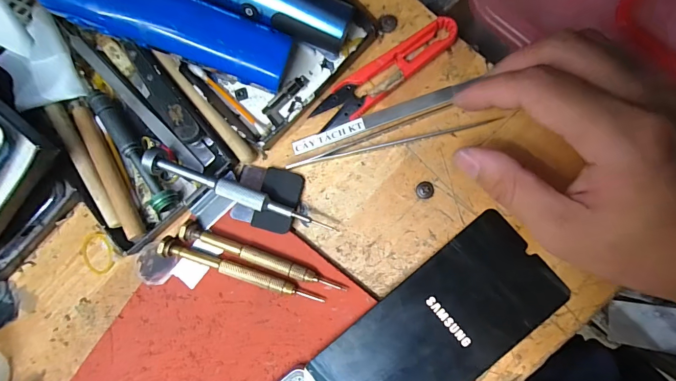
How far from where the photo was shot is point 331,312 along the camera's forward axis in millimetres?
230

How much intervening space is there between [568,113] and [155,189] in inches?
9.34

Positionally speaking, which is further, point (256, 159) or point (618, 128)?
point (256, 159)

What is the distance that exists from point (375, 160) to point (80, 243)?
0.721 ft

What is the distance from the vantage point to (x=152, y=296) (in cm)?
24.9

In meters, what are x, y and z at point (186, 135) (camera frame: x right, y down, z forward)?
(-0.097, -0.035, 0.235)

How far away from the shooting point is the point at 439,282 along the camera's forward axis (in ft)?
0.72

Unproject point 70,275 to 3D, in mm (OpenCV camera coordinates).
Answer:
(-193, 62, 265)

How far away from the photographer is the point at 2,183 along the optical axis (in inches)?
9.21

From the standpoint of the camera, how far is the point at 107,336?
25.7cm

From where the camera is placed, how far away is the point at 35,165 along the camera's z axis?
222 millimetres

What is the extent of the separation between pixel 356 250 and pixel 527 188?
0.10 meters

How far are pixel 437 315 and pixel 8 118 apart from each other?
0.28m

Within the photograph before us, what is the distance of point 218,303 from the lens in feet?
0.80

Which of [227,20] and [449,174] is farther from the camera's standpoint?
[449,174]

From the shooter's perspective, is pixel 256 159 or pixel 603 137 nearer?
pixel 603 137

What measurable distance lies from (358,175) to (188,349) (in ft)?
0.53

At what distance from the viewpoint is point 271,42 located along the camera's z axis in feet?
0.69

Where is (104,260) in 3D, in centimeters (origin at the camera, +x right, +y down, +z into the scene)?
(-16.6, 5.0, 26.1)

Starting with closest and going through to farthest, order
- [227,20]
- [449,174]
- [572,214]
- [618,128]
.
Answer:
1. [618,128]
2. [572,214]
3. [227,20]
4. [449,174]

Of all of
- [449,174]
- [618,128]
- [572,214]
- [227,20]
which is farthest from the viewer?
[449,174]

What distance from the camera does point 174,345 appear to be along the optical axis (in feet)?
0.81

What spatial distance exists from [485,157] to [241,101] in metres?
0.16
